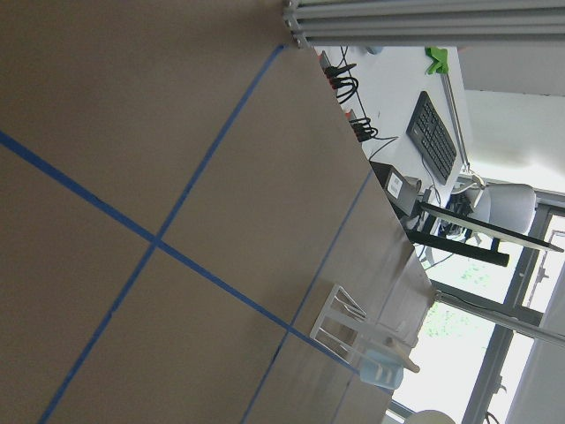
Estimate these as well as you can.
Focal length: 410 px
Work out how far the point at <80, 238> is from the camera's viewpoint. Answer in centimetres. around 46.4 cm
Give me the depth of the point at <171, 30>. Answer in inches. around 19.1 in
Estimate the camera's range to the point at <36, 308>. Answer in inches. around 17.5 in
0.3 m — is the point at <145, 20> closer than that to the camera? no
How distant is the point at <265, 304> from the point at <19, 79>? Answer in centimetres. around 51.8 cm
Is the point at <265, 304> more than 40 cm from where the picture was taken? yes
